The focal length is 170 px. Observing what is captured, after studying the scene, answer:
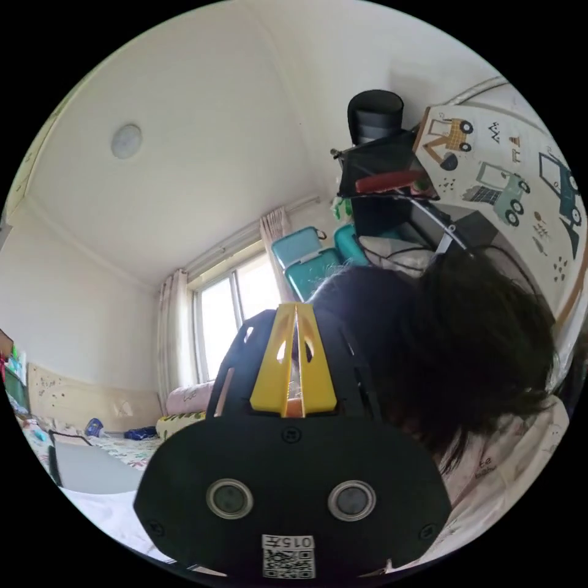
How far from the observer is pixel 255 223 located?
12.290 ft
